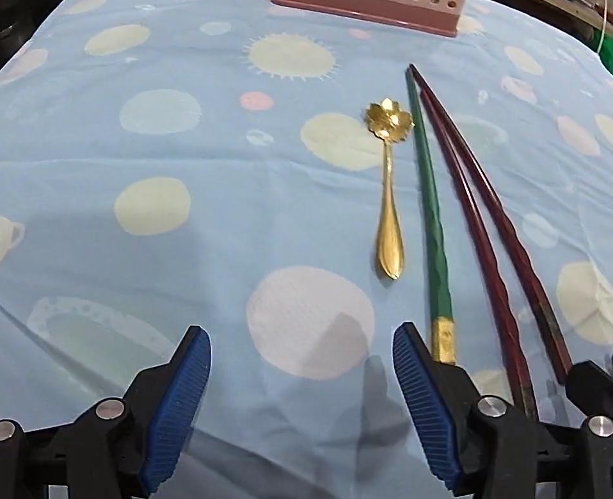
Distance of the surface at (x=32, y=291) from the lens?
a) 13.3 cm
b) 29.0 cm
Answer: a
Give the depth of the surface at (x=143, y=47) relative to the camera.
a) 33.9 cm
b) 17.3 cm
c) 24.2 cm
d) 47.6 cm
Answer: c
How far away does the surface at (x=17, y=57) sit from the point where this was shot?
a) 8.9 cm
b) 23.2 cm
c) 14.4 cm
d) 5.5 cm
Answer: b
How far is the surface at (x=32, y=291) located from the surface at (x=600, y=170)?
a) 58.7 cm
b) 151.5 cm
c) 36.6 cm
d) 94.3 cm
Answer: c
What's the camera depth reading for the surface at (x=417, y=137)?
a) 43.7 cm
b) 21.8 cm
Answer: b
Hey, which is nearer the camera, the surface at (x=484, y=472) or the surface at (x=600, y=170)?
a) the surface at (x=484, y=472)
b) the surface at (x=600, y=170)
Answer: a
What depth does the camera see the surface at (x=171, y=351) at?
a) 13.1 cm
b) 6.7 cm
Answer: a
